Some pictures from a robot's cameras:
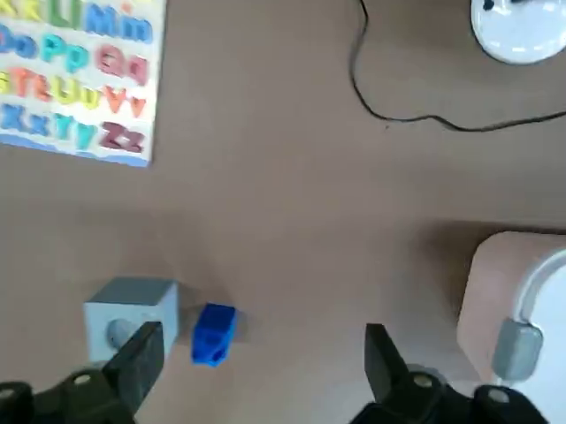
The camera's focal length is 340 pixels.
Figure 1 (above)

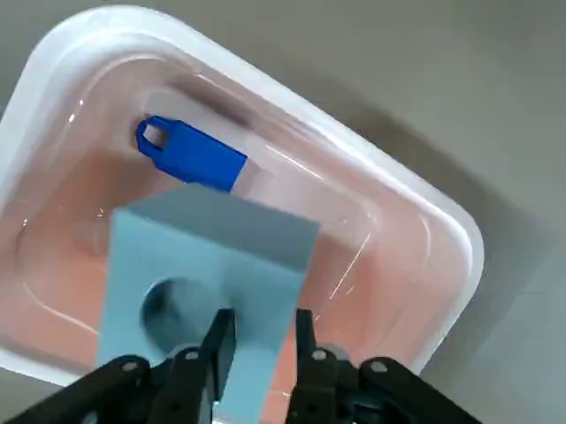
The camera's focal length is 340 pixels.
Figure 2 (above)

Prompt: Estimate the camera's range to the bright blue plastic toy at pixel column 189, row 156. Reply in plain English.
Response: Roughly 314 mm from the viewpoint.

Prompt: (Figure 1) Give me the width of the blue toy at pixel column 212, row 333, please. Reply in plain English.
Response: Maybe 55 mm.

